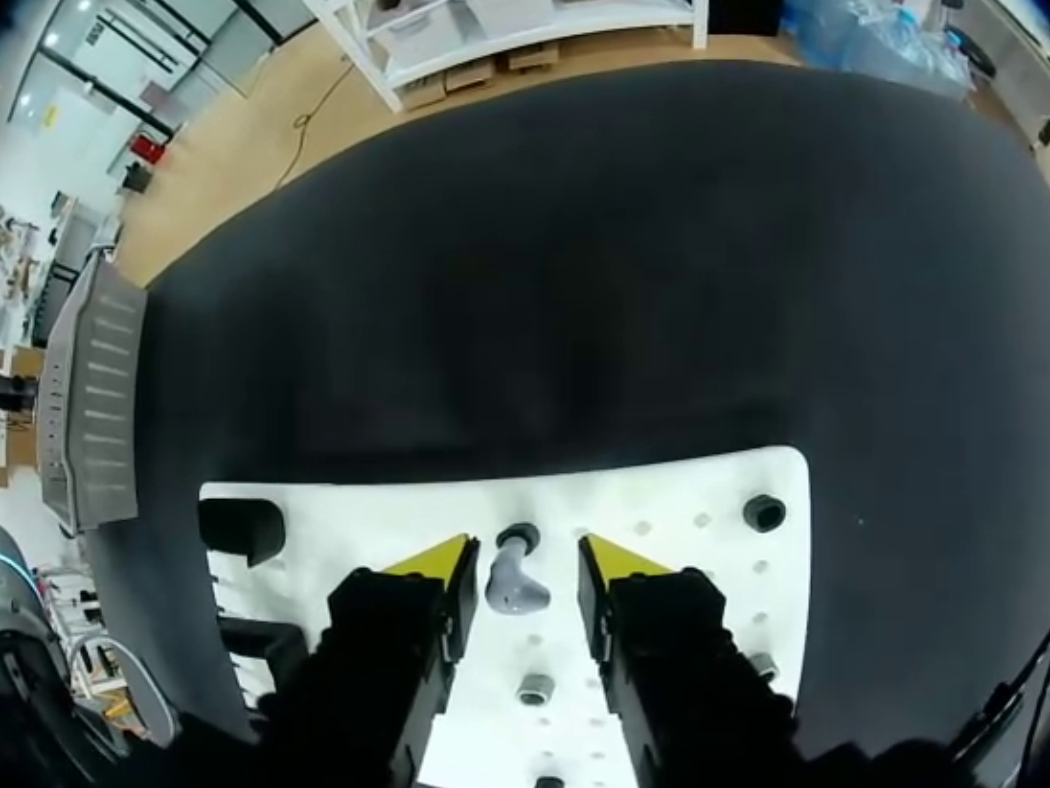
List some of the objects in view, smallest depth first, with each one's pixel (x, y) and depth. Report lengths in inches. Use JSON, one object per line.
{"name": "gray plastic part", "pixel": [510, 591], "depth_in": 3.7}
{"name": "gray plastic part", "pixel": [763, 662], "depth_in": 4.0}
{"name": "black cylindrical cap", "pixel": [761, 512], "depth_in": 4.2}
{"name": "gray plastic part", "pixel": [537, 689], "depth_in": 4.4}
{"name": "cardboard box", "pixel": [545, 54], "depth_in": 40.4}
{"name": "cardboard box", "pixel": [479, 71], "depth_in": 42.8}
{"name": "cardboard box", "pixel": [432, 89], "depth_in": 44.8}

